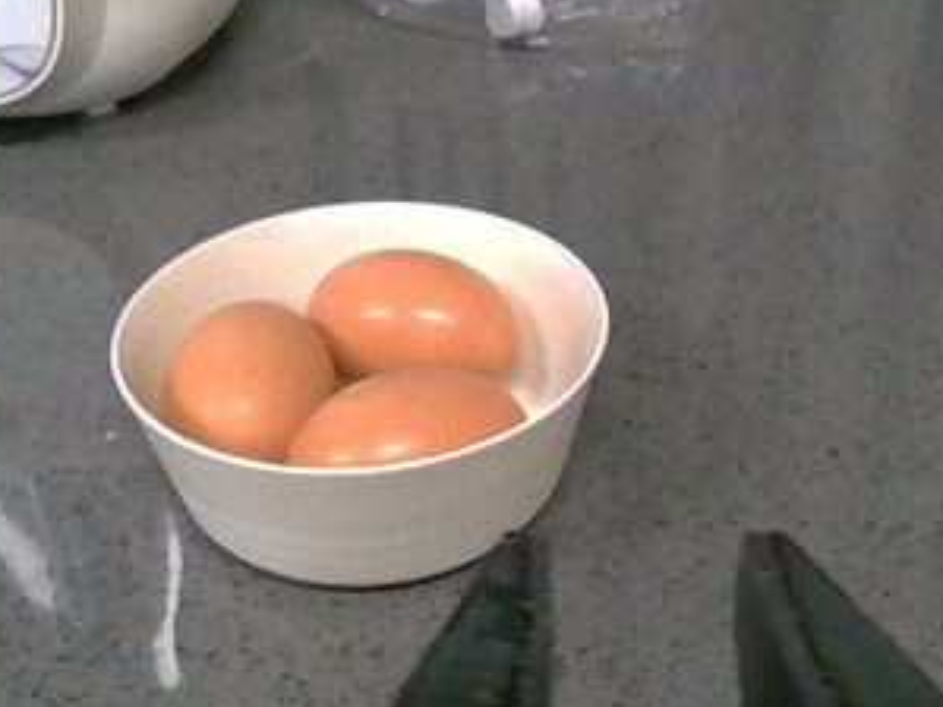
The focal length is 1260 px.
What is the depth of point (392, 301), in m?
0.318
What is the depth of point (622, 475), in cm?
32.2
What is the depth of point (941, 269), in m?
0.409
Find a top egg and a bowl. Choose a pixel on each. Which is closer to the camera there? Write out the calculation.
Top egg: at (395, 307), depth ≈ 31.7 cm
Bowl: at (361, 528), depth ≈ 26.5 cm
Depths: 26.5 < 31.7
Closer: bowl
